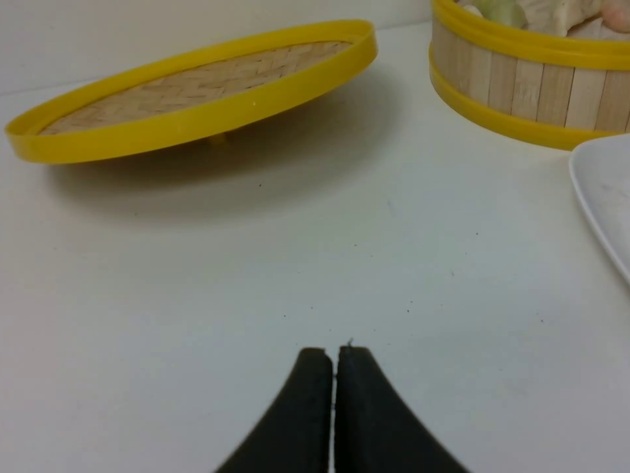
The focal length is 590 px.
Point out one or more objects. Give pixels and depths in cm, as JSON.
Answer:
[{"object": "basket", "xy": [554, 83], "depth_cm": 36.7}]

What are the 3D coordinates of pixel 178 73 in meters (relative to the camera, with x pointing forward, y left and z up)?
(0.528, 0.121, 0.144)

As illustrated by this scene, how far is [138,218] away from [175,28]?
0.240 m

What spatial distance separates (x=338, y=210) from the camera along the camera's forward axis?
37.0 cm

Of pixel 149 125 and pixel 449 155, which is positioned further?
pixel 449 155

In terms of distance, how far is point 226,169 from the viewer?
0.419 meters

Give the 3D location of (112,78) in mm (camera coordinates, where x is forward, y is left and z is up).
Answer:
(508, 171, 134)

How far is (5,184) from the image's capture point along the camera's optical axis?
0.437 m

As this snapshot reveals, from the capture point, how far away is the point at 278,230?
36.2cm

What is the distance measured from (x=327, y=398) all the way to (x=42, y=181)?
0.399 m

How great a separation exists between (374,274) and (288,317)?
0.177 feet

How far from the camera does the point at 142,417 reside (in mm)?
271

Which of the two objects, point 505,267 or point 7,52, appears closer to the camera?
point 505,267

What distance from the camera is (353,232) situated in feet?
1.156

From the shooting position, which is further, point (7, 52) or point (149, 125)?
point (7, 52)

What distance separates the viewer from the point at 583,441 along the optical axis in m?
0.239

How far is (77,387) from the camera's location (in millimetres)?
287

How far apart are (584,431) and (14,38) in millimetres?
538
